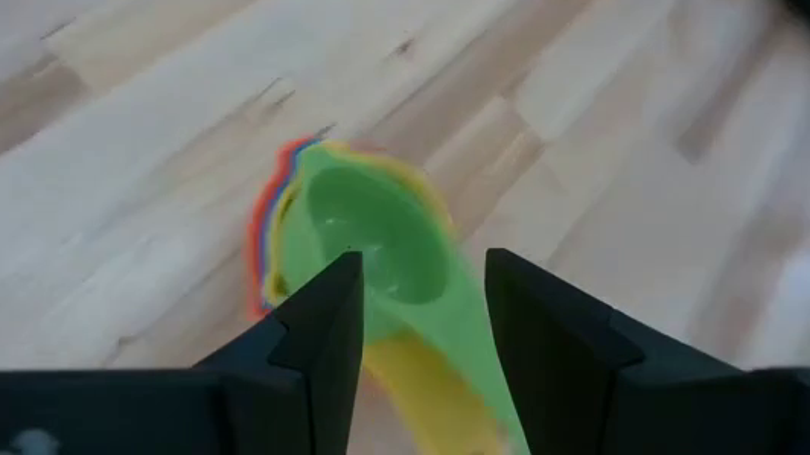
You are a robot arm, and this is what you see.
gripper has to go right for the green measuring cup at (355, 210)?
No
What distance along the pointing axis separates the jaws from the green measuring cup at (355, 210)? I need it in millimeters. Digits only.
90
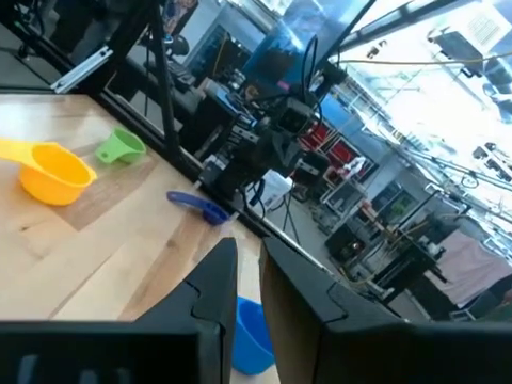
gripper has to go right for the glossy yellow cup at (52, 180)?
No
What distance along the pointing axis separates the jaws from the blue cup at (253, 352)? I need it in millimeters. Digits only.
190
